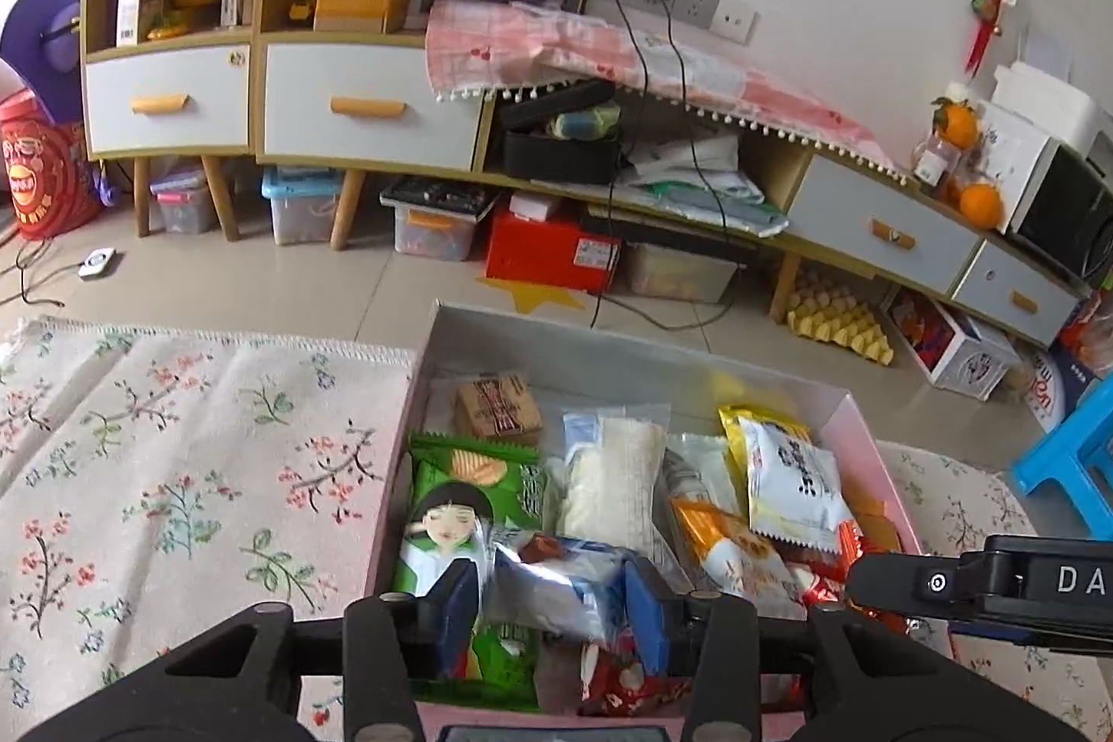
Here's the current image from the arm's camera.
**Question:** The red box, length end to end?
Options: 4.7 inches | 8.9 inches | 16.9 inches
**Answer:** 8.9 inches

**Question:** The floral rug located at [136, 486] from the red box located at [554, 254], distance?
Options: 64.0 inches | 33.0 inches
**Answer:** 33.0 inches

**Question:** Can you tell me whether the red box or the floral rug located at [136, 486] is closer to the camera?
Options: the floral rug | the red box
**Answer:** the floral rug

